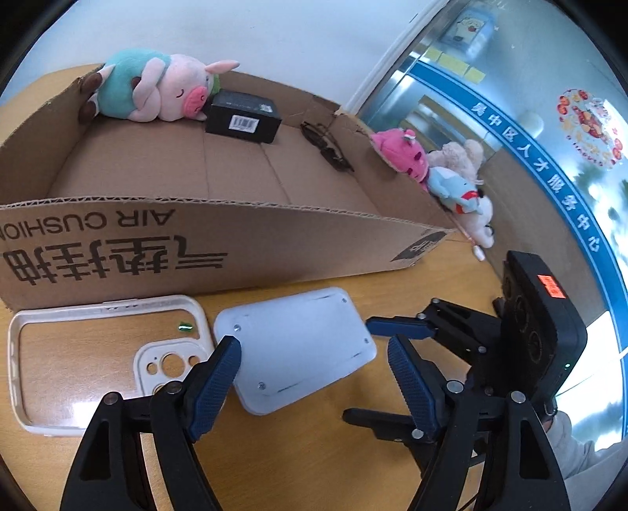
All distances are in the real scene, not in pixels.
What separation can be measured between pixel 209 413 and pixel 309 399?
9.1 centimetres

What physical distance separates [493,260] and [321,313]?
802 mm

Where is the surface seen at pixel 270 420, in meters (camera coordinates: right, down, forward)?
(-0.027, 0.091, 0.126)

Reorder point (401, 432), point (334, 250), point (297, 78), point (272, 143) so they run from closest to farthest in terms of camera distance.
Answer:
point (401, 432)
point (334, 250)
point (272, 143)
point (297, 78)

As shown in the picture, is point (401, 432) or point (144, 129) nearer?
point (401, 432)

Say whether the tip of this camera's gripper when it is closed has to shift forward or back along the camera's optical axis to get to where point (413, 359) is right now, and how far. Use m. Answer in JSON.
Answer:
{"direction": "back", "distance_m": 0.042}

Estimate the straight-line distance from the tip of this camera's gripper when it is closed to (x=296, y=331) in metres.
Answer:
0.021

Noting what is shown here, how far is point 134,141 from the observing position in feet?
0.608

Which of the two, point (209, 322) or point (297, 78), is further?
point (297, 78)

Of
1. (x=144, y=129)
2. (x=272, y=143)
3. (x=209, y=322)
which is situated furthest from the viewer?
(x=272, y=143)

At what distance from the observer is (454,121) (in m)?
0.689

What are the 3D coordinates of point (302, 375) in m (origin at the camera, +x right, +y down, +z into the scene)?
(-0.007, 0.061, 0.134)

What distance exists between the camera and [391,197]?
0.342 meters

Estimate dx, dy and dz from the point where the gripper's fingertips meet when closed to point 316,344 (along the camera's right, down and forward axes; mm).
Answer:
(2, 11, 20)

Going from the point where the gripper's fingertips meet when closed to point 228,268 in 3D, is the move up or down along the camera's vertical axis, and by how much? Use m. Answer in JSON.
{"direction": "up", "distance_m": 0.037}

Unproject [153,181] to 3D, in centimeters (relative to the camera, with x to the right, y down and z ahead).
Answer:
(-14.7, -8.4, 17.4)

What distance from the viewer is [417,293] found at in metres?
0.289

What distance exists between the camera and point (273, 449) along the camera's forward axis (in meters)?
0.115

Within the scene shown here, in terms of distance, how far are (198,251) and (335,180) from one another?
11.09 inches

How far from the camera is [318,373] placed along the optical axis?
13.9 cm

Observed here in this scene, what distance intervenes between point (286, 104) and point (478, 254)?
63.4cm

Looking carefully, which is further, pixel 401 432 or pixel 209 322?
pixel 209 322

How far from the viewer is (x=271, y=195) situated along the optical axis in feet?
0.799

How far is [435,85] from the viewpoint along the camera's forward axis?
0.697 m

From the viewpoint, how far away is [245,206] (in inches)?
3.81

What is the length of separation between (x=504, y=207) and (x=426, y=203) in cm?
60.2

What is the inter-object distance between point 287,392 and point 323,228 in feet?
0.314
